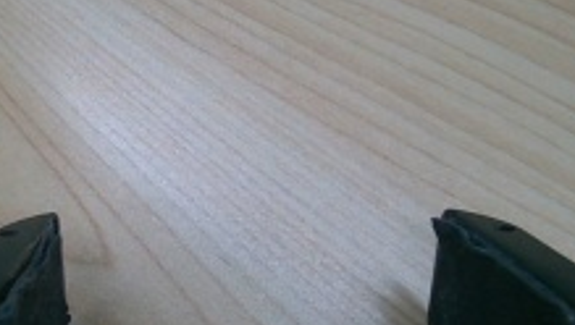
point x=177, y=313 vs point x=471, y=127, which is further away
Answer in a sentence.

Of point x=177, y=313 and point x=471, y=127, the more distant from the viewpoint is point x=471, y=127.

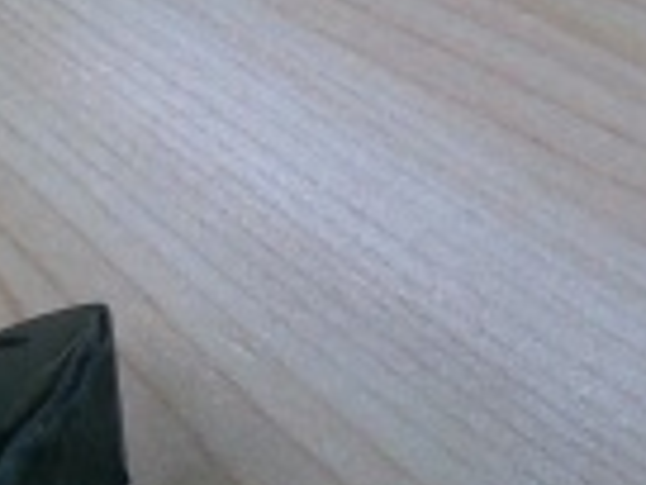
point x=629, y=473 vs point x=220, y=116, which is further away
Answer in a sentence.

Of point x=629, y=473 and point x=220, y=116, the more distant from the viewpoint is point x=220, y=116.

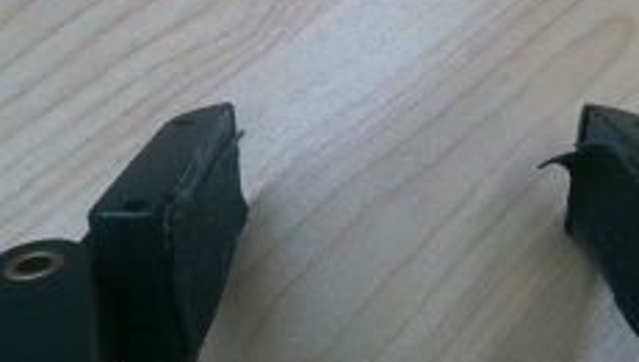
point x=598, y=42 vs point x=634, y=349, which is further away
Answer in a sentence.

Of point x=598, y=42 and point x=634, y=349, the more distant from the viewpoint is point x=598, y=42.

